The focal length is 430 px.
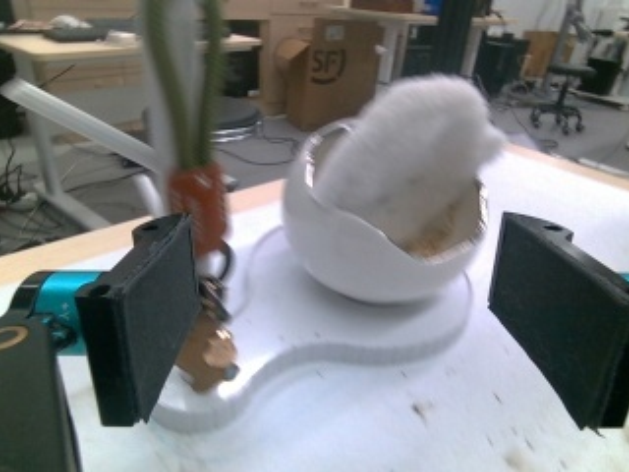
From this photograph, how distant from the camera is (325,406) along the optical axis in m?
0.24

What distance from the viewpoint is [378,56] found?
8.699 feet

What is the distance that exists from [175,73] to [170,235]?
7.7 centimetres

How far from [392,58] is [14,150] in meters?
2.04

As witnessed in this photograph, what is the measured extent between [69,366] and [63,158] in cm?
221.4

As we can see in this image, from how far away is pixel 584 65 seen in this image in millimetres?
3451

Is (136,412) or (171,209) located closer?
(136,412)

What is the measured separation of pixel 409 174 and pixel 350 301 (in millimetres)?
96

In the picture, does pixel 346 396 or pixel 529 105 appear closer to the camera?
pixel 346 396

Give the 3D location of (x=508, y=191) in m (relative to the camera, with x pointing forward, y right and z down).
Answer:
(0.523, 0.236, -0.054)

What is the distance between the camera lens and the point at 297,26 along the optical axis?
256.7 centimetres

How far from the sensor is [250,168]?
85.04 inches

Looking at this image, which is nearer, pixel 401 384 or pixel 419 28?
pixel 401 384

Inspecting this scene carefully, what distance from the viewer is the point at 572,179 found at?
22.81 inches

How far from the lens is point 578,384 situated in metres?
0.08

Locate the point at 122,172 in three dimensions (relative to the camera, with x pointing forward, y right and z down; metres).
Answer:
(2.027, -0.920, -0.307)

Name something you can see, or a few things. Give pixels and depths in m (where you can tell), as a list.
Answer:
- white broken-egg bowl (382, 240): 0.235 m
- green cord (207, 91)

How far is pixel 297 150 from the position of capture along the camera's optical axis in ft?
8.07
